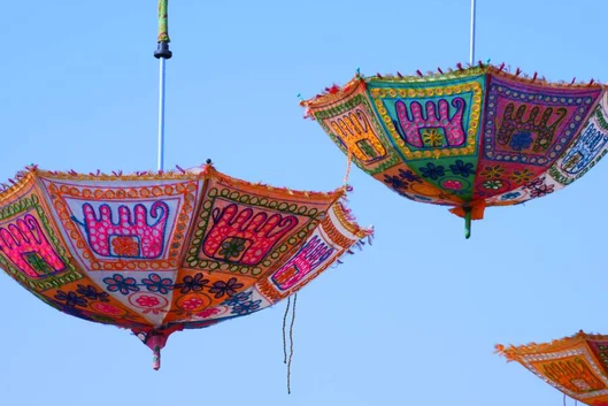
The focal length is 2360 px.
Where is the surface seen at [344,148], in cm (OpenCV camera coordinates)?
(34, -46, 1995)

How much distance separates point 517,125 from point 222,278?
9.21ft

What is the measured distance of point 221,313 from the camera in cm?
1865

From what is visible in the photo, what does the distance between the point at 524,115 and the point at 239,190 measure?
278 centimetres

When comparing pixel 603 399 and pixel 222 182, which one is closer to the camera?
pixel 222 182

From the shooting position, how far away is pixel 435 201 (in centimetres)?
2001

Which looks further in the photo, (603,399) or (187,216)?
(603,399)

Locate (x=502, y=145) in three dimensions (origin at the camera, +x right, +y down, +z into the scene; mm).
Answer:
(1611, -466, 19146)

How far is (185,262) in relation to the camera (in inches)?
698

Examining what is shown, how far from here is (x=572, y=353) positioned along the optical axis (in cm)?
2035

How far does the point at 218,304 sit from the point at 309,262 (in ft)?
2.77

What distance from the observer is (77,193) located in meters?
17.4

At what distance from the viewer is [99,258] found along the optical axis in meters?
17.7

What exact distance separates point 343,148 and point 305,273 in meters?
1.52

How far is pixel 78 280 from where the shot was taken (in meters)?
17.9

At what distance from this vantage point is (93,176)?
17353 mm

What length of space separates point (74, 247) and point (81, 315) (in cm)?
98

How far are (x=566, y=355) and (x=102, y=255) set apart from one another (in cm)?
474

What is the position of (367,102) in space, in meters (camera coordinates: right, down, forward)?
(0.51, -0.81, 19.25)

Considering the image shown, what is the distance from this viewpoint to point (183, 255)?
58.1 ft
